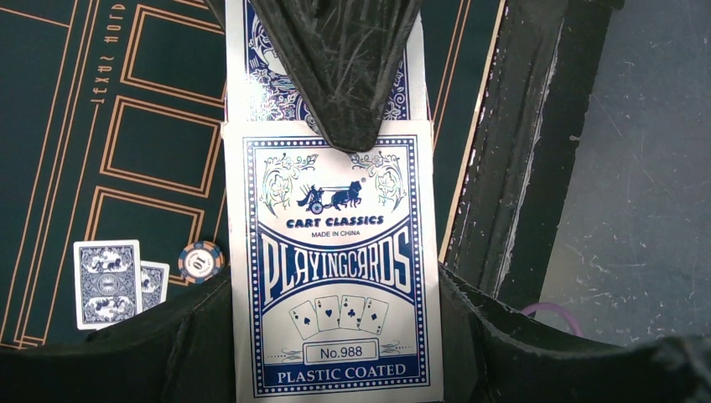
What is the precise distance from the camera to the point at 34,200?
34.9 cm

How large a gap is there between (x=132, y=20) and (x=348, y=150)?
375 millimetres

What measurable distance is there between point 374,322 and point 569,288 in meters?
0.363

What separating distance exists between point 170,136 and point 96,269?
152 mm

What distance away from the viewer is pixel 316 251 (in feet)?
0.355

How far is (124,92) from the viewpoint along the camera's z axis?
352mm

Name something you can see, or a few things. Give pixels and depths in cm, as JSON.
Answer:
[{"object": "card box", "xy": [335, 252], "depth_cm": 10.9}]

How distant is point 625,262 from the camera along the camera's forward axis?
0.393m

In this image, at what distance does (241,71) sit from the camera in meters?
0.111

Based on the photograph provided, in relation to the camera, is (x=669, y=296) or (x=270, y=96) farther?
(x=669, y=296)

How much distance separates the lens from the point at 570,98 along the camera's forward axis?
0.383 m

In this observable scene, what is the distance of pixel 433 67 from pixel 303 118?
0.993 ft

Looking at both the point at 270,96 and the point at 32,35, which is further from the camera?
the point at 32,35

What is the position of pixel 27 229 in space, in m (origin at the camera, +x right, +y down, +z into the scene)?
(-0.328, 0.024, 0.350)

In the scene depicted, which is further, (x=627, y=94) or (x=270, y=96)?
(x=627, y=94)

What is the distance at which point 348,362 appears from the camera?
10.7 centimetres

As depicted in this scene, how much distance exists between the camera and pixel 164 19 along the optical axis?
0.352 m

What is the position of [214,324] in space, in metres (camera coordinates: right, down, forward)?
(-0.037, 0.030, 0.091)
